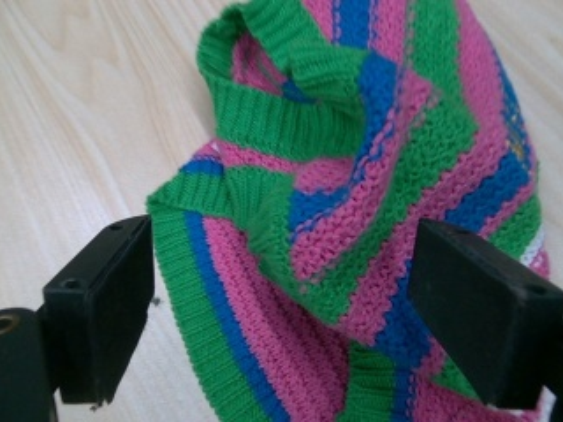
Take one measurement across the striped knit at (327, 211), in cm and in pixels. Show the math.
Physical size ~ 14.5 cm
Edges: (148, 211), (541, 211)
Size in pixels = 541 - 148 = 393 px
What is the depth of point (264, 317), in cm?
14.7
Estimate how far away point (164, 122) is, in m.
0.182
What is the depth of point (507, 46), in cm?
16.2
